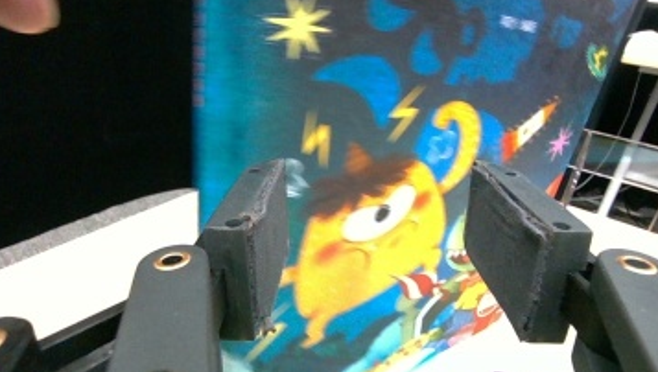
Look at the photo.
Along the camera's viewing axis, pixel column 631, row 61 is 115.4 centimeters out.
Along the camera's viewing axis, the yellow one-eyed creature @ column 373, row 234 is 17.4 centimeters out.
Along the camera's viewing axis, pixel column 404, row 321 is 21.9 centimeters out.
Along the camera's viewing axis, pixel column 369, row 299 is 19.1 centimeters out.
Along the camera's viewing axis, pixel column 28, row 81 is 85.5 centimeters out.
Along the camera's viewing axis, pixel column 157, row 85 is 110.0 centimeters out.
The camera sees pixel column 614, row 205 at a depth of 171.3 centimeters.
